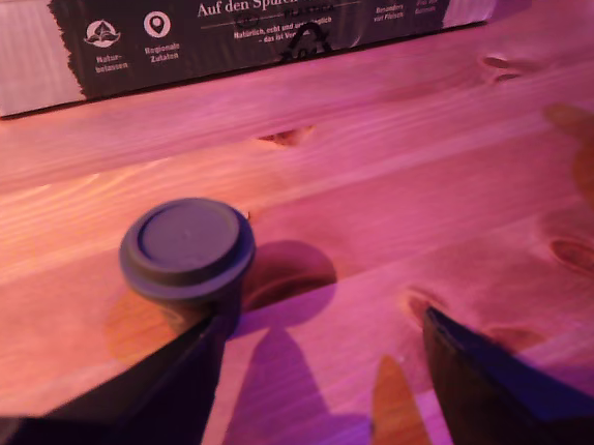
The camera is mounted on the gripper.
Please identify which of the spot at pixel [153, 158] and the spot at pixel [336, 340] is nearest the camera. the spot at pixel [336, 340]
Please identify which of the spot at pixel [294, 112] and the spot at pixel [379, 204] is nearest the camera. the spot at pixel [379, 204]
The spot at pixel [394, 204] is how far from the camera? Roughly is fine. 20 cm
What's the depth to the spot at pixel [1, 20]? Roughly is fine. 20 cm
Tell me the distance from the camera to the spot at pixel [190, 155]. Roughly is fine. 22 cm
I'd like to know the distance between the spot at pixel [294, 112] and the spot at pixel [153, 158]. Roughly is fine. 8 cm
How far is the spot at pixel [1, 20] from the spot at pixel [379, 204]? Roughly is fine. 18 cm
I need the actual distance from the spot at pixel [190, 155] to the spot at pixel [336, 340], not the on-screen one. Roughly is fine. 11 cm
